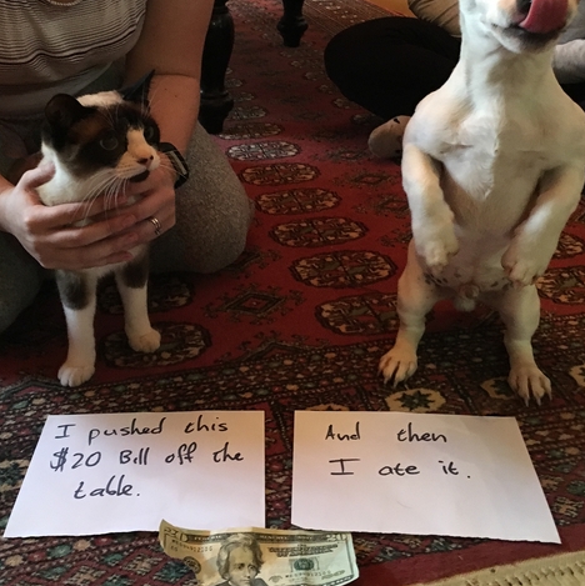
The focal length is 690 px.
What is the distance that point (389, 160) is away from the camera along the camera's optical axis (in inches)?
66.3

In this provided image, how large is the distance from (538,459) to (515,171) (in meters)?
0.37

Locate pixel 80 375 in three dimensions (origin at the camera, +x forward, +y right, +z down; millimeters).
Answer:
(1009, -306, 119)

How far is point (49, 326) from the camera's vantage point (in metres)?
1.13

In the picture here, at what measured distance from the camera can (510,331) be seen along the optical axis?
3.34 feet

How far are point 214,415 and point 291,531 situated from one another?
218 mm

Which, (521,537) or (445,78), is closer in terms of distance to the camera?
(521,537)

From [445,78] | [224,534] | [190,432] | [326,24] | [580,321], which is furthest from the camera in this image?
[326,24]

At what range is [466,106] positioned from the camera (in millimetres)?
850

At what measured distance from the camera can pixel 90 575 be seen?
766mm

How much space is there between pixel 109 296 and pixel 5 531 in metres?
0.49

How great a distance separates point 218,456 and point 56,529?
21cm

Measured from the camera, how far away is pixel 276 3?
9.59ft

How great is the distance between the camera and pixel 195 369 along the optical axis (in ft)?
3.45

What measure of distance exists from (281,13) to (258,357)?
212 cm

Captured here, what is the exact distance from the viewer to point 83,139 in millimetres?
769

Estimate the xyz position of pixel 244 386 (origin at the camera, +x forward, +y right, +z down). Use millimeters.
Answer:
(1020, -70, 136)

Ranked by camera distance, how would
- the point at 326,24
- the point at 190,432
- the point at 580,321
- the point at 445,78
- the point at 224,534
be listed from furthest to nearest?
the point at 326,24 → the point at 445,78 → the point at 580,321 → the point at 190,432 → the point at 224,534

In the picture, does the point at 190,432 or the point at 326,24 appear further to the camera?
the point at 326,24

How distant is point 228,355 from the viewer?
108cm

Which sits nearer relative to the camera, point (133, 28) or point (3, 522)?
point (3, 522)

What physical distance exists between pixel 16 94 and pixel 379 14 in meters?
2.03

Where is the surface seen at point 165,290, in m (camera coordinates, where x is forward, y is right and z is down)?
(1.24, -0.23, 0.00)
